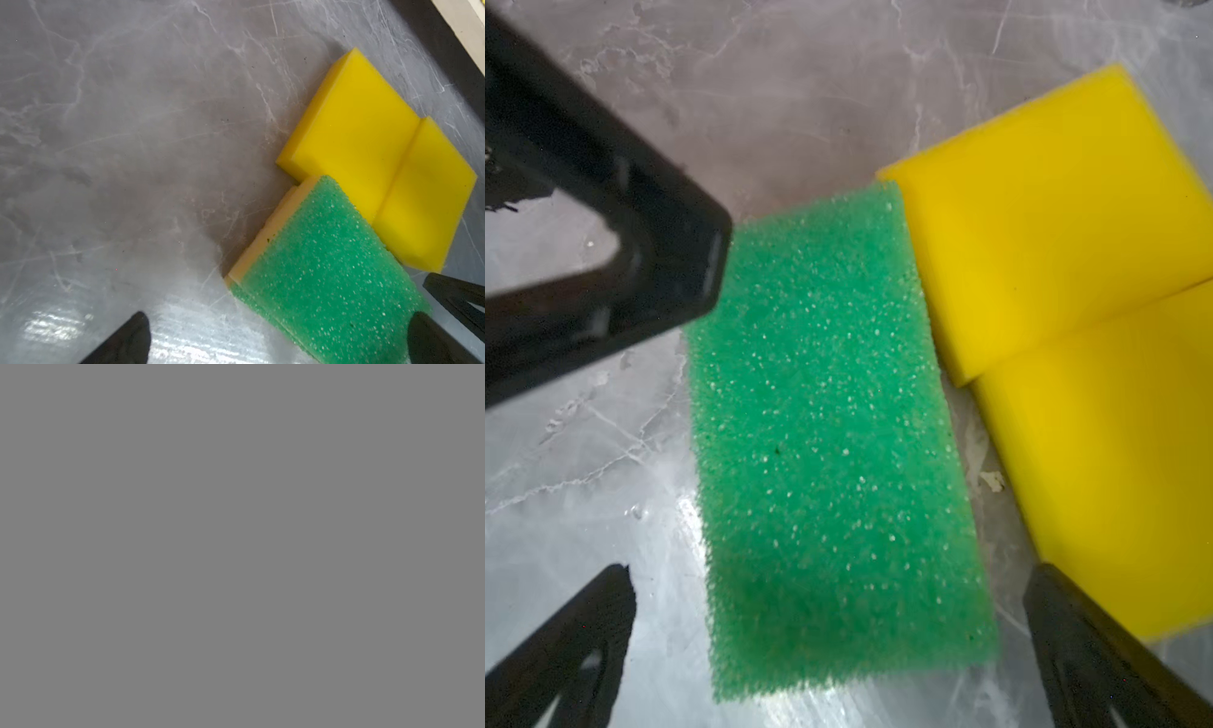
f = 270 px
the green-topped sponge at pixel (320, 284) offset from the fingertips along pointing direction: 3.8 centimetres
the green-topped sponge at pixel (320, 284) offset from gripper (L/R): right: 2.2 centimetres
